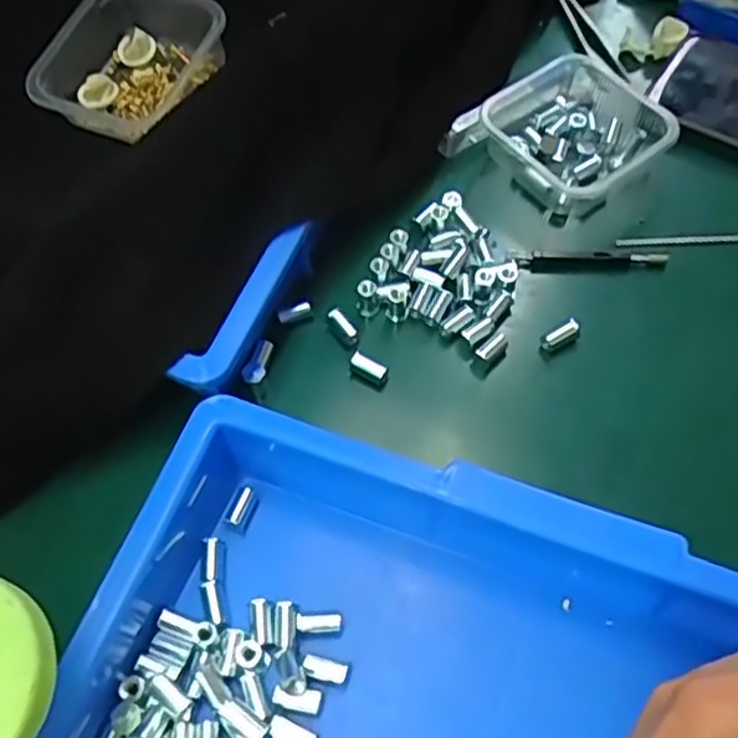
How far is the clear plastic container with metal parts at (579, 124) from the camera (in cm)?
41.6
